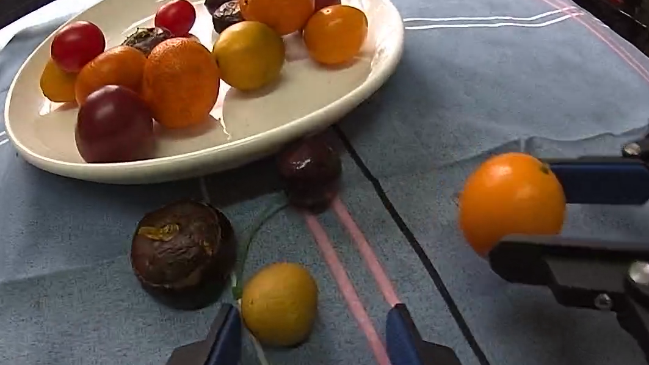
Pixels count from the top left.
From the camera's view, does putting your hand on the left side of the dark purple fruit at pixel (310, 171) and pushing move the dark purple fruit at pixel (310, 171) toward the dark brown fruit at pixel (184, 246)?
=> no
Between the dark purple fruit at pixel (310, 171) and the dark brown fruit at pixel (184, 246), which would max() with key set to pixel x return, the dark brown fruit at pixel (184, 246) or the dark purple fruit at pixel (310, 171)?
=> the dark purple fruit
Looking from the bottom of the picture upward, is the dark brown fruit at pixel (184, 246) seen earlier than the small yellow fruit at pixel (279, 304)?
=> no
